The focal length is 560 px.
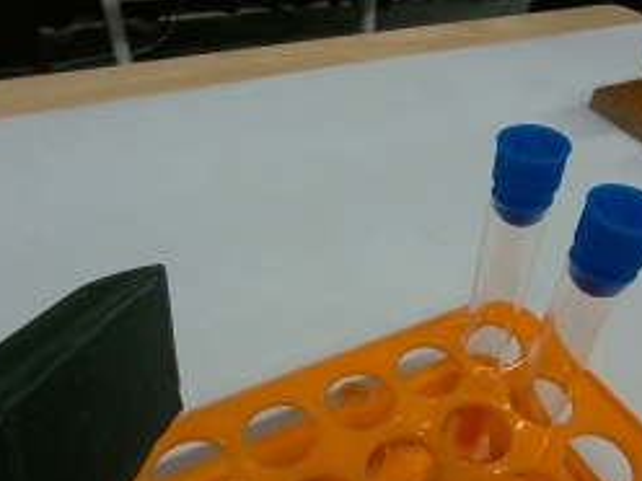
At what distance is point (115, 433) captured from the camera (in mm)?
76

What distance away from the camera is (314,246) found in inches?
10.71

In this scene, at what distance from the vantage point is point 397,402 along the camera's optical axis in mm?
147

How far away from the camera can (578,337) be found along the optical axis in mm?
123

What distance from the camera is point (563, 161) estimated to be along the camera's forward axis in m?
0.12

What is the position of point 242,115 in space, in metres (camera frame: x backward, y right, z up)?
(-0.368, -0.048, 0.079)

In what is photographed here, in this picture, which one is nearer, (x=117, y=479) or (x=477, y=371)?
(x=117, y=479)

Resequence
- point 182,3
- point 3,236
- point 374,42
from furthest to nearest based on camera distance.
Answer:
point 182,3
point 374,42
point 3,236

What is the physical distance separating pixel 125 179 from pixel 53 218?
0.136 feet

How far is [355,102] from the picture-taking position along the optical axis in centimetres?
38.6

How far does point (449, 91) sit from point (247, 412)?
0.32 metres

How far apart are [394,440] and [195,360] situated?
10.4 centimetres

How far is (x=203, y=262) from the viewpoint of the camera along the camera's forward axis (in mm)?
264

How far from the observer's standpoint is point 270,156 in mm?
332

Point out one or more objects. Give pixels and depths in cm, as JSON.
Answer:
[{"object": "orange plastic rack", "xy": [392, 471], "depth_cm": 14.5}]

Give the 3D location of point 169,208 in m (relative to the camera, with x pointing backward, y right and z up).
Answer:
(-0.295, -0.074, 0.016)

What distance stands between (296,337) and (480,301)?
9.8 cm

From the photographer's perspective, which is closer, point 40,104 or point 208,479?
point 208,479
